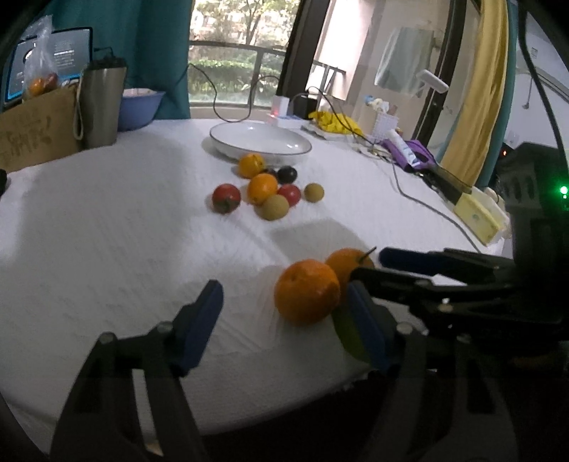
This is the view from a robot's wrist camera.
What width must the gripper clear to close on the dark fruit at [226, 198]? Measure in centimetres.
2.9
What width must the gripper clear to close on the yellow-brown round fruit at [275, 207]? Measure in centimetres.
3.0
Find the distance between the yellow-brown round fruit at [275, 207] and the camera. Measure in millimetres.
215
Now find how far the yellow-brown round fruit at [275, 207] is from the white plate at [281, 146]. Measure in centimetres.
22.0
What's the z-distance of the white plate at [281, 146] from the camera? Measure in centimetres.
39.0
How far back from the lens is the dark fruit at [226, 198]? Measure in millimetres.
202
